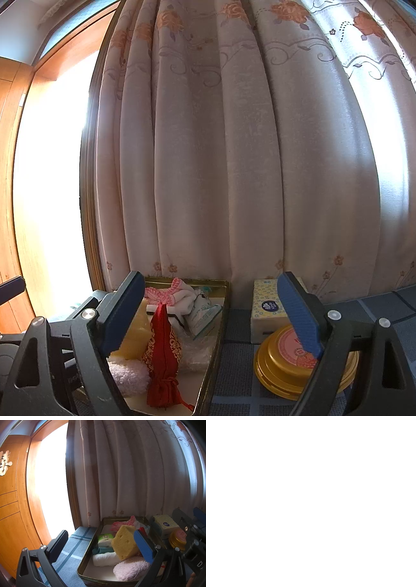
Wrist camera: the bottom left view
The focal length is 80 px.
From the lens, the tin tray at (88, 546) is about 17.3 cm away.
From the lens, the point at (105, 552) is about 17.3 cm away.
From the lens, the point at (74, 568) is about 15.0 cm away.
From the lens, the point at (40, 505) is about 76.3 cm away.
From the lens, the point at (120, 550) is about 14.1 cm away.
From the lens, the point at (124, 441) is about 20.2 cm away.
